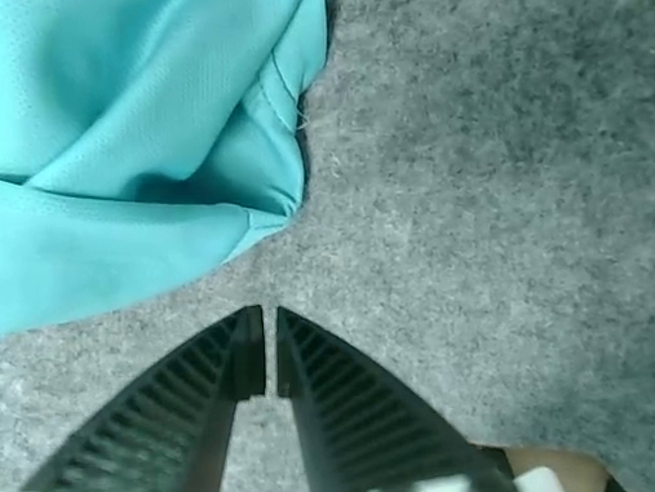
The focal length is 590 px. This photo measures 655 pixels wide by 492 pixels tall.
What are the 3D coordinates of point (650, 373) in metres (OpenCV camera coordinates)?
(0.106, 0.042, 0.205)

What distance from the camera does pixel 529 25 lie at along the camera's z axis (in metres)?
0.17

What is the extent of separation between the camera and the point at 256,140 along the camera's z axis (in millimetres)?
170

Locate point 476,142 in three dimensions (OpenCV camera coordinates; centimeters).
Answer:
(4.4, -3.1, 17.7)

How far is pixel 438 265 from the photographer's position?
191mm

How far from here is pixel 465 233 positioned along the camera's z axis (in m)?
0.19

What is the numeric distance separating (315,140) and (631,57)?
93 mm

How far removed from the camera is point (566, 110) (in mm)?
174

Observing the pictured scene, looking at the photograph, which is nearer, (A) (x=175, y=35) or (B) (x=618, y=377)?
(A) (x=175, y=35)

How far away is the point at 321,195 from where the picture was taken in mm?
181

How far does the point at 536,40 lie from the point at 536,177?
39 millimetres

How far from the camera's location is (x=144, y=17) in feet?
0.46

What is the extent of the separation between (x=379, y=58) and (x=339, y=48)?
0.039ft

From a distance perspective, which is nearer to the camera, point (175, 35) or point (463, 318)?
point (175, 35)

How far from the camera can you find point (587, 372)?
206 mm

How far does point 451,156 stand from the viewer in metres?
0.18

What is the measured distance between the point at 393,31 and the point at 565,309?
4.08 inches

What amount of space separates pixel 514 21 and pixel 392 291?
0.09m

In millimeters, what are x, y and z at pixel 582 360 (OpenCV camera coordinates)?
(84, 38, 204)

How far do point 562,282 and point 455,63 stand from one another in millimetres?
77
